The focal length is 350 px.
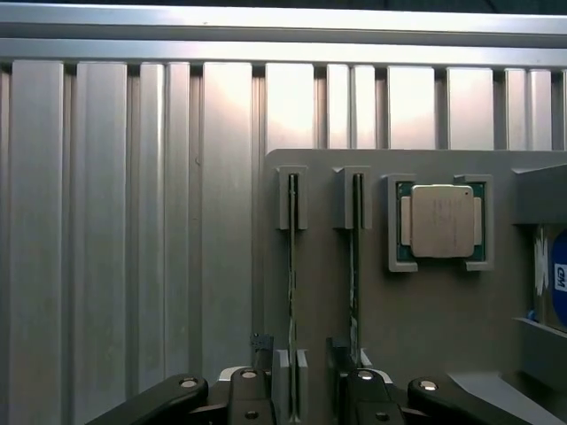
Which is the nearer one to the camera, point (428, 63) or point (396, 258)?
point (396, 258)

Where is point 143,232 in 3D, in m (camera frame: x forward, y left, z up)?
(0.219, 0.088, -0.010)

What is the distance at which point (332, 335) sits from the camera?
213 millimetres

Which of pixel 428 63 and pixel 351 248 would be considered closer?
pixel 351 248

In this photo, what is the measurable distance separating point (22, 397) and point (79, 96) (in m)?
0.191

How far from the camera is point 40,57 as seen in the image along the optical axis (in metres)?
0.218

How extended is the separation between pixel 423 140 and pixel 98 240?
21.7 centimetres

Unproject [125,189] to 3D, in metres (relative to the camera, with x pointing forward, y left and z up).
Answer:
(0.219, 0.099, 0.017)

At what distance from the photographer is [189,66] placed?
223mm

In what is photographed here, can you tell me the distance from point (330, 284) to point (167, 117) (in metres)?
0.147

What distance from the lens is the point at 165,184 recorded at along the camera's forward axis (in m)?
0.221

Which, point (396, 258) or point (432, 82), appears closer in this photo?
point (396, 258)

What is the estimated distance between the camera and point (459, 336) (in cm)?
21.8

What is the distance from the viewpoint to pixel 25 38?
0.219 metres

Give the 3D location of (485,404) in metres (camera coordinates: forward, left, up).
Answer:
(0.088, -0.052, -0.048)

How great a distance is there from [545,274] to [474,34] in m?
0.161

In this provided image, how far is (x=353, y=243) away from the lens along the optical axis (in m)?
0.201

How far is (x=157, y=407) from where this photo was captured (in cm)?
8.5

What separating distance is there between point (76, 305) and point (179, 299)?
0.064 meters

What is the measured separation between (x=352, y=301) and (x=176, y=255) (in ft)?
0.365

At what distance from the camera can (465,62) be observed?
0.751 feet
